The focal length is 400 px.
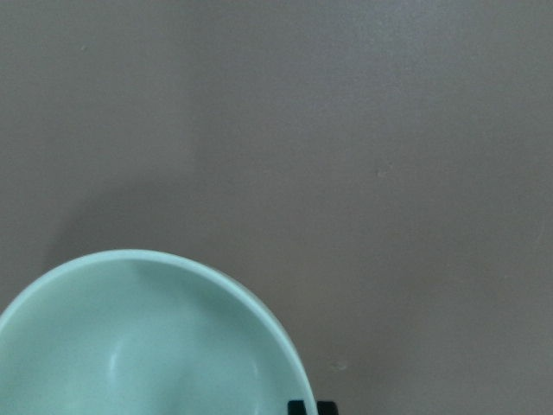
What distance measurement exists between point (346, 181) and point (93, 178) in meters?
0.13

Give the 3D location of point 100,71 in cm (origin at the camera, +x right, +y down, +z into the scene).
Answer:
(-8.9, -6.8, 20.1)

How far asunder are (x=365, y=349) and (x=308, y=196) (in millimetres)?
78

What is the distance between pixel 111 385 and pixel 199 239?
79mm

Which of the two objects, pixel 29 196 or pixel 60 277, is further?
pixel 29 196

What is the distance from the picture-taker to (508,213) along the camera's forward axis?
0.18 meters

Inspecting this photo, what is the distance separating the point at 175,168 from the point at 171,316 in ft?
0.24

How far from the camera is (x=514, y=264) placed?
0.602 feet

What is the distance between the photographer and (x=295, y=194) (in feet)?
0.63

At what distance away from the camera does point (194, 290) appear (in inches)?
7.40

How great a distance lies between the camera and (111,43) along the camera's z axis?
20.0cm

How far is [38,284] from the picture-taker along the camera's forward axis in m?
0.17

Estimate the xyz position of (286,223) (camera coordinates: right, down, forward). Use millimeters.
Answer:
(4, 8, 193)

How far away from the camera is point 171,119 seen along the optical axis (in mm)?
198

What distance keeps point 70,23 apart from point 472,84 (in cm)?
19.8

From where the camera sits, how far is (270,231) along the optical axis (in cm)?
19.4

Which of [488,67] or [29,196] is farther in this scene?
[29,196]

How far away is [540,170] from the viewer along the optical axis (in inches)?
7.13

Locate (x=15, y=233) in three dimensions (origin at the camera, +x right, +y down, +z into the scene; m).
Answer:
(-0.137, 0.014, 0.207)

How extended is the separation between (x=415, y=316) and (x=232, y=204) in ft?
0.34

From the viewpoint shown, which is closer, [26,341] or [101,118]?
[26,341]
